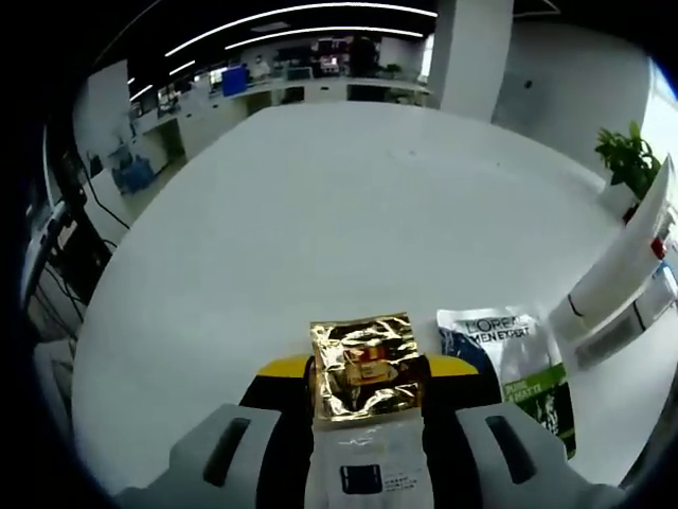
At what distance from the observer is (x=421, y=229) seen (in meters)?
0.219

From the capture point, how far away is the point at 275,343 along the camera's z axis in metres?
0.139

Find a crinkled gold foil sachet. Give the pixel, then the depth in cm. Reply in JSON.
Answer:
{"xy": [366, 366], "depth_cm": 11.8}

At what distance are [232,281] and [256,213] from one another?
0.304ft

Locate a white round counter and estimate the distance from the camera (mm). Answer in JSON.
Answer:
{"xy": [317, 191], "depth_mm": 257}

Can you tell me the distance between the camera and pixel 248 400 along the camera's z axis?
0.064m

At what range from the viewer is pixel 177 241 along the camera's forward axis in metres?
0.198

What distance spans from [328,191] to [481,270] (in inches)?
7.48

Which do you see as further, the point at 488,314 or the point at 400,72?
the point at 400,72

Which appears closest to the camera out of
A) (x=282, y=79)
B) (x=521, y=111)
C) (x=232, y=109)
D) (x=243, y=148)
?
(x=243, y=148)

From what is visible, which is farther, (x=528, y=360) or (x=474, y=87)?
(x=474, y=87)

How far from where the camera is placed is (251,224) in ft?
0.708

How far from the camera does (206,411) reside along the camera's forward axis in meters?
0.098

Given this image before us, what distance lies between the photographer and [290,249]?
0.194m

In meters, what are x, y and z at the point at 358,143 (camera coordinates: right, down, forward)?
(-0.004, -0.215, 0.371)

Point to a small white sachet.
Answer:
[371, 473]

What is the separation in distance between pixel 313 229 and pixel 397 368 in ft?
0.490

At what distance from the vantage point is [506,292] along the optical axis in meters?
0.172

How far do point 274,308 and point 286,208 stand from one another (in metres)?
0.123

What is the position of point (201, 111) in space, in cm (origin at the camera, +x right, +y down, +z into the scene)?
(-170.0, -159.5, 151.9)
